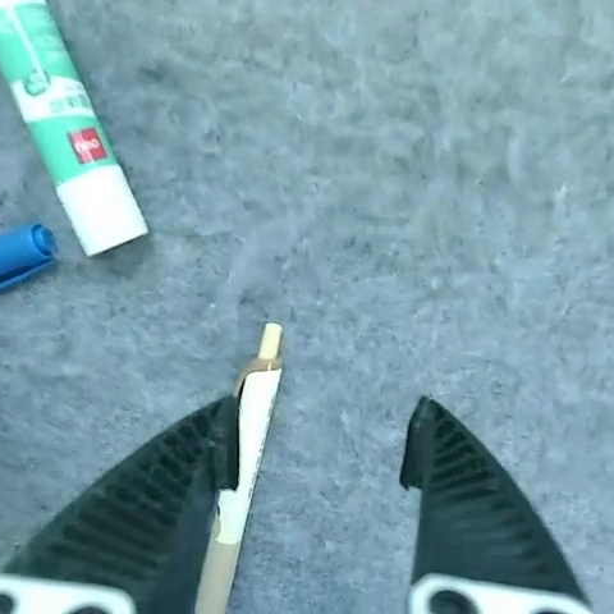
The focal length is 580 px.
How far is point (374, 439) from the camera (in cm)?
19.3
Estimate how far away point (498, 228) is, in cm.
17.5
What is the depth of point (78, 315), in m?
0.195
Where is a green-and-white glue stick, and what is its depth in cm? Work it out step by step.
Pixel: (33, 63)
Opposite edges: (29, 129), (90, 102)
Apparent span = √((90 - 29)² + (129 - 102)²) = 67 px
Physical span ≈ 1.9 cm
Depth = focal length · physical span / apparent span = 580 · 1.9 / 67 = 16.4 cm
